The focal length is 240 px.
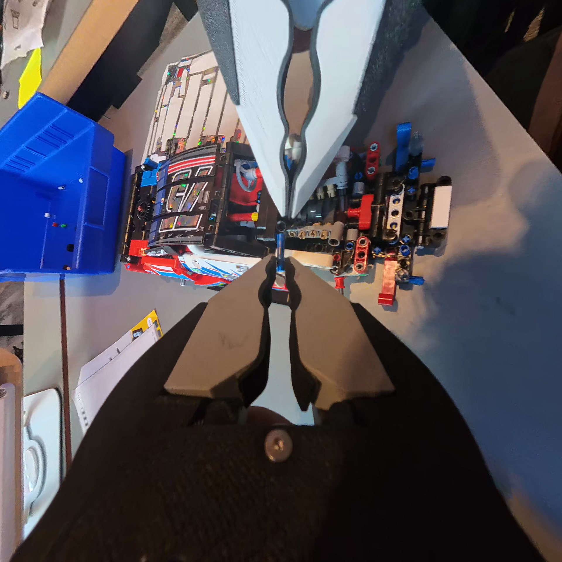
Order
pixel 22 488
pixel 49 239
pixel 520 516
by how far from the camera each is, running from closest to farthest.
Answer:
1. pixel 520 516
2. pixel 22 488
3. pixel 49 239

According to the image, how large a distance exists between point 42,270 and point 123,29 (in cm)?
34.1

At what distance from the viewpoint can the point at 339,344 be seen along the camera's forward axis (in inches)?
3.06

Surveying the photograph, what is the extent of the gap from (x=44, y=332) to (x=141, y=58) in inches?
19.46

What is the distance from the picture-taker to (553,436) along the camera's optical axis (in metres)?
0.122

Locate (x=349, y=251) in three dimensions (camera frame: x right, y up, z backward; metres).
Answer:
(0.045, 0.020, -0.156)

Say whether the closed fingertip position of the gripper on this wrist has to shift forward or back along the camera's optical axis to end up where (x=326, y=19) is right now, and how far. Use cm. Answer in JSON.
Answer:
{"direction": "back", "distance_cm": 5.7}

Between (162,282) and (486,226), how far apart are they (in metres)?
0.306

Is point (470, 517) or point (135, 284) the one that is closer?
point (470, 517)

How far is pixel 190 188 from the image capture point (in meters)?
0.173

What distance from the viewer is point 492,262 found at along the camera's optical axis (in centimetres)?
14.2

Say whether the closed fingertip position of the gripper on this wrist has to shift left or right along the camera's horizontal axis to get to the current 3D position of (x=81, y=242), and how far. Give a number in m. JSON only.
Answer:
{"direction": "left", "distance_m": 0.247}

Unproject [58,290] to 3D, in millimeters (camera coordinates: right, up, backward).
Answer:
(-398, -17, -421)

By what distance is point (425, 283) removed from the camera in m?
0.157

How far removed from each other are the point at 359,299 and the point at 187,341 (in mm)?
132

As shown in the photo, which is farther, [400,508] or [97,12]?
[97,12]

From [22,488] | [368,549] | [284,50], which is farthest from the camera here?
[22,488]

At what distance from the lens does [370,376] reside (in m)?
0.068

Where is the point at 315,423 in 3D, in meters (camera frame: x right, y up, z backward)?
(0.023, -0.098, -0.162)

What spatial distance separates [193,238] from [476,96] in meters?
0.212

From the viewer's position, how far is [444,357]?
147 mm

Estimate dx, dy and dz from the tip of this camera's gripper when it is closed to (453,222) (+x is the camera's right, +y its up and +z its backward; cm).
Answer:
(11.3, 2.3, -0.1)

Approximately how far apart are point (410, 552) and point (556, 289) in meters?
0.162

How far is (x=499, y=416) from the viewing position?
132 millimetres

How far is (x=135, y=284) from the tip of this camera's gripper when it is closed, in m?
0.252

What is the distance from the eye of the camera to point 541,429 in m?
0.124
